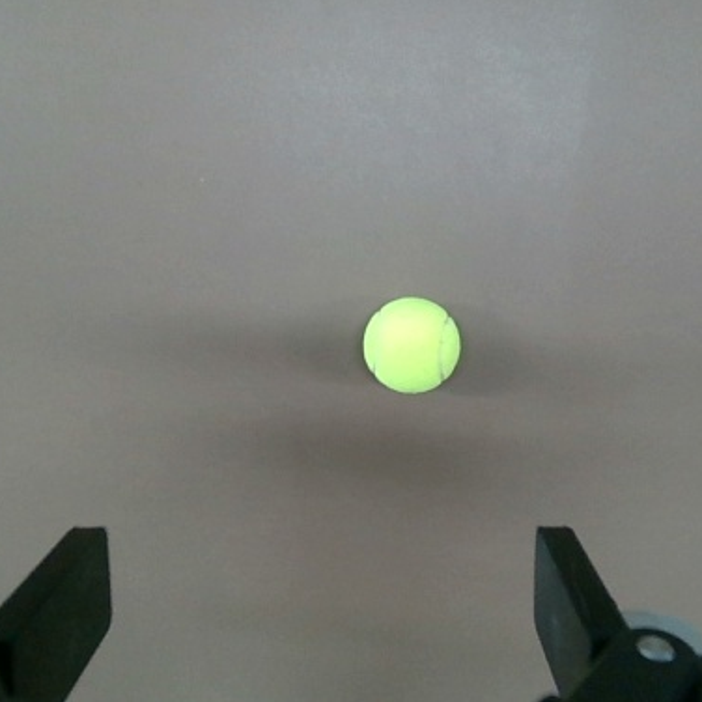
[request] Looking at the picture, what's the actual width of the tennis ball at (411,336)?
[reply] Something like 6.4 cm.
